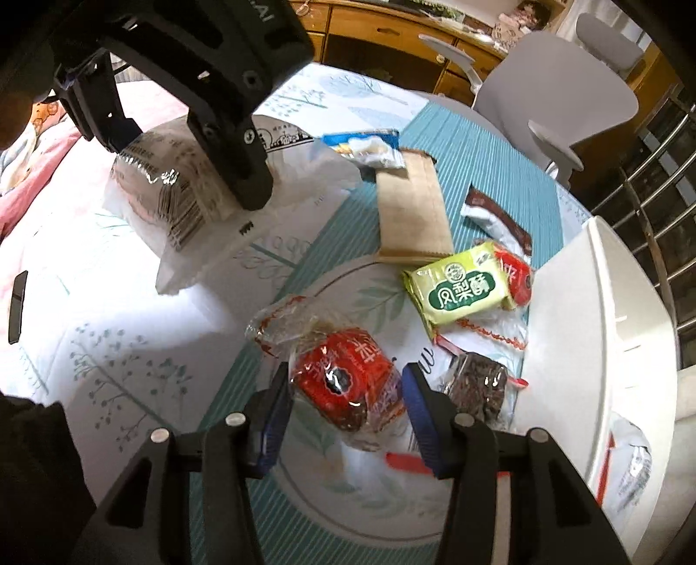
**What's the front-to-back distance from pixel 169,161 to pixel 485,355, relative to the camera? A rough figure will do. Spell it out.**
nine centimetres

**farther from camera: pixel 474,240 or pixel 491,396?**
pixel 474,240

**How far away from the viewer does pixel 477,276 sit? A rough figure will do. Spell it out.**
seventeen centimetres

**What's the spatial distance between pixel 491,396 and pixel 477,276? A rough figure will do. Spell it out.**
eight centimetres

**what is distance of pixel 327,217 to the camera
A rough figure will do. Spell it out.**
twenty centimetres

**I want to know how far pixel 280,281 is from the camera. A rough figure will do. Spell it out.**
eighteen centimetres

